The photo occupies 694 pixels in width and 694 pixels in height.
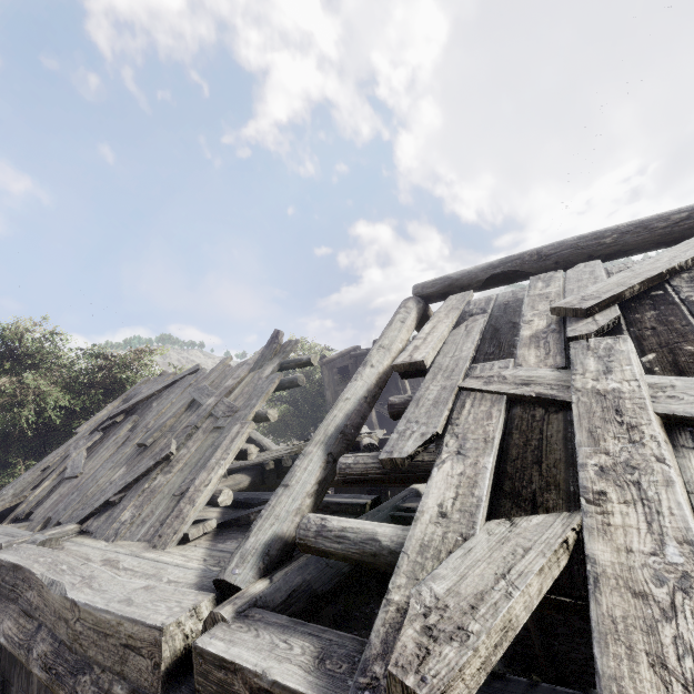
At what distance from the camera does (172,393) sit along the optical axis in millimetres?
8854

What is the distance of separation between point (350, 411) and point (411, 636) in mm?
2875

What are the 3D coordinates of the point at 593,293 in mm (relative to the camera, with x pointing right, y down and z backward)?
(2254, -484, -3268)

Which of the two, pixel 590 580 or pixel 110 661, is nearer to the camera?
pixel 590 580

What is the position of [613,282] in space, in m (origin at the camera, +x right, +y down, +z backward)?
(2.51, -0.60, -3.36)

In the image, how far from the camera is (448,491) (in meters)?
2.05

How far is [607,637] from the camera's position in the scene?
1224mm

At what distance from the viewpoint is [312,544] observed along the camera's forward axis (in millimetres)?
2237

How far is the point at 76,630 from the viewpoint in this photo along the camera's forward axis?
2.97 meters

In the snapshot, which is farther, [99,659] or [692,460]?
[99,659]

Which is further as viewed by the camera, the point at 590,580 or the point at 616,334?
the point at 616,334

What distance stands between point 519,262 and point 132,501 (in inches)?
270

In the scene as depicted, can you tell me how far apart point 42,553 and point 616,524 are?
5.92 metres

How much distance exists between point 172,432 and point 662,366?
23.8 feet

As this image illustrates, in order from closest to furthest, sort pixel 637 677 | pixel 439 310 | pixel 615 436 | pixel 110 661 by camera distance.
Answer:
1. pixel 637 677
2. pixel 615 436
3. pixel 110 661
4. pixel 439 310

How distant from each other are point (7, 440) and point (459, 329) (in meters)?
17.1

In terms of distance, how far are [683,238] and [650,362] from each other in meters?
3.10

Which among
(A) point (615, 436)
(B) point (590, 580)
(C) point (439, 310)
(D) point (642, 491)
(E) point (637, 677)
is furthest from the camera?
(C) point (439, 310)

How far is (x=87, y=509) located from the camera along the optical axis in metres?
5.77

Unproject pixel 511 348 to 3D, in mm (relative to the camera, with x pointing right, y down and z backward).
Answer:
(1530, 14, -3328)

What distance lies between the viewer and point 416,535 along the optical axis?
1876mm

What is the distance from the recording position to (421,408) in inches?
115

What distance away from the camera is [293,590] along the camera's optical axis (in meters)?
2.60
